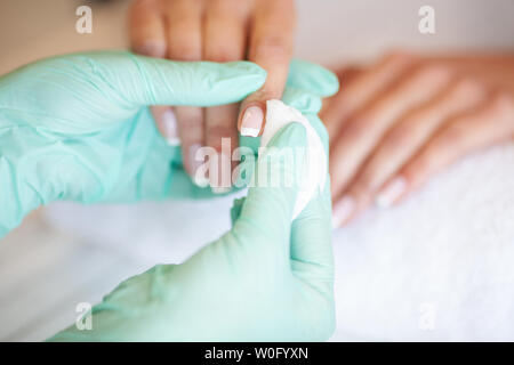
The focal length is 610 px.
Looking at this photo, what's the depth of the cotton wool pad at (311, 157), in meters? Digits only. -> 0.282
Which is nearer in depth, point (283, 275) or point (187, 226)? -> point (283, 275)
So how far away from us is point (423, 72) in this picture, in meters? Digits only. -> 0.409
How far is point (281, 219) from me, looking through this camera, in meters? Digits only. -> 0.265
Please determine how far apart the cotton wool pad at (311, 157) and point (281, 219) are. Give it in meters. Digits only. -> 0.035
